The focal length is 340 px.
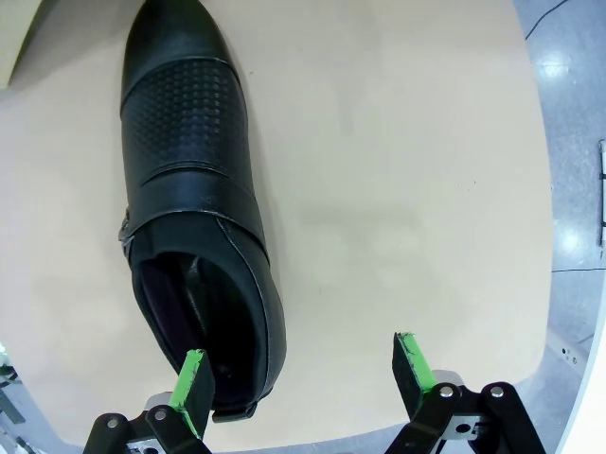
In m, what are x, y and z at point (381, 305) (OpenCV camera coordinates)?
(0.062, 0.055, 0.261)

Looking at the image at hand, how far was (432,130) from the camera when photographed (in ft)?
0.744

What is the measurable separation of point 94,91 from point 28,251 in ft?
0.529

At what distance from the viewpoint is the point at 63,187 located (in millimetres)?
235

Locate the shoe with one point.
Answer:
[194,218]

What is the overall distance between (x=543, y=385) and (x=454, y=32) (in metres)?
1.807

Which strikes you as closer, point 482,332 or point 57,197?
point 57,197

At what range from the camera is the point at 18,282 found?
0.845ft

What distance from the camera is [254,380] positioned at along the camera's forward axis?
0.565 feet

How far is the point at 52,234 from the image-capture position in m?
0.245

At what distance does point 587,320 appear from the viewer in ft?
4.094

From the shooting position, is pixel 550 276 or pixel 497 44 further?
pixel 550 276

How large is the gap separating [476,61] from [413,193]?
0.379 ft

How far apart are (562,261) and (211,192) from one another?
5.155 feet

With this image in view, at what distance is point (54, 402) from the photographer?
298mm

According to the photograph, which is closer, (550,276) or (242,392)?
(242,392)

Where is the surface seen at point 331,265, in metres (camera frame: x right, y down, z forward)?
(0.022, 0.022, 0.252)

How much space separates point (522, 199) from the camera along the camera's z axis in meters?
0.240
